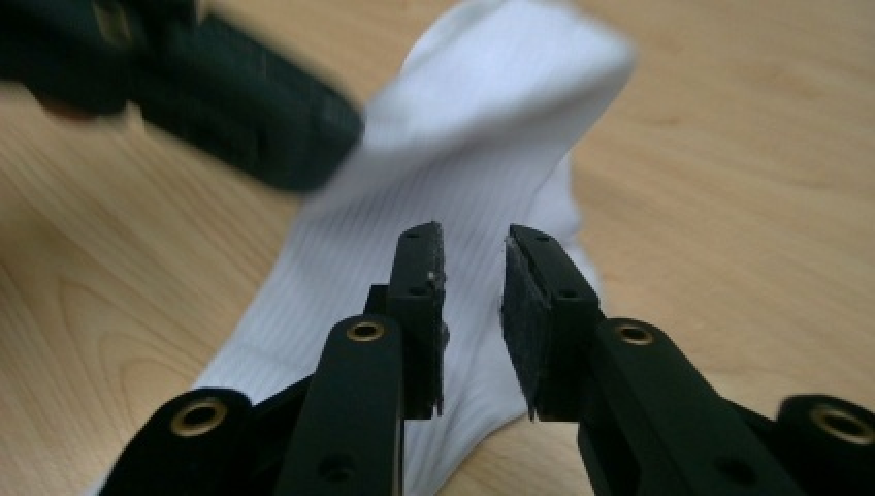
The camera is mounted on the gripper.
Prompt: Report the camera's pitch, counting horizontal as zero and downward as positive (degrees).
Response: 55

